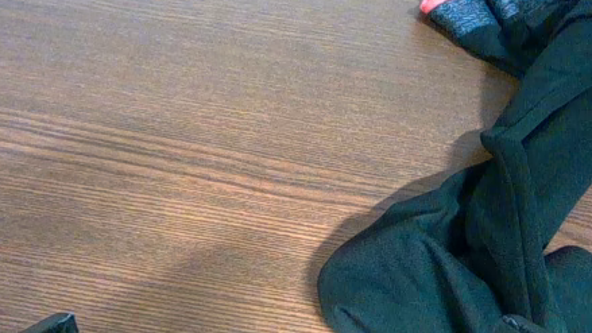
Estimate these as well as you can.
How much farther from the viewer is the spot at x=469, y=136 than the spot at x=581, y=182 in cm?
Just about 5.0 cm.
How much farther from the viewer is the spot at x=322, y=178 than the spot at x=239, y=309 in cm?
Just about 6.4 cm.
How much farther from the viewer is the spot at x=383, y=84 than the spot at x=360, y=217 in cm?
Just about 9.1 cm.
